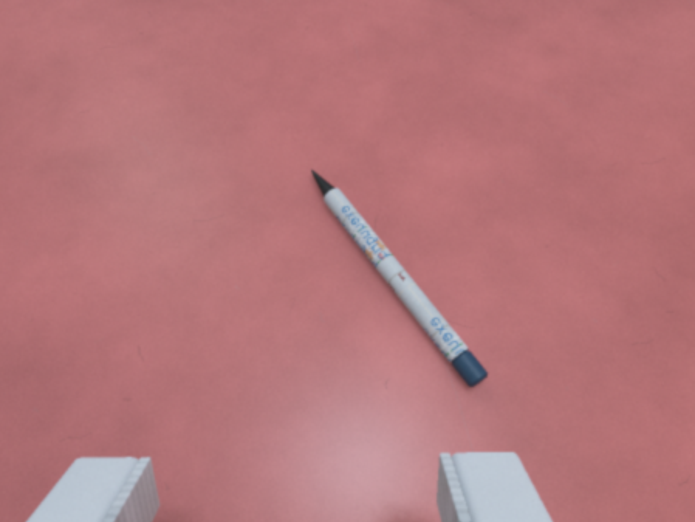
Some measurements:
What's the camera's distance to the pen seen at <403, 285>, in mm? It's about 185 mm away.
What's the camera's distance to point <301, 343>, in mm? It's about 180 mm away.
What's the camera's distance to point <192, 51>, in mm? It's about 270 mm away.
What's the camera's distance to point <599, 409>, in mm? It's about 170 mm away.
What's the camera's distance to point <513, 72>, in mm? It's about 269 mm away.
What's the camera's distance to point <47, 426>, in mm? It's about 160 mm away.
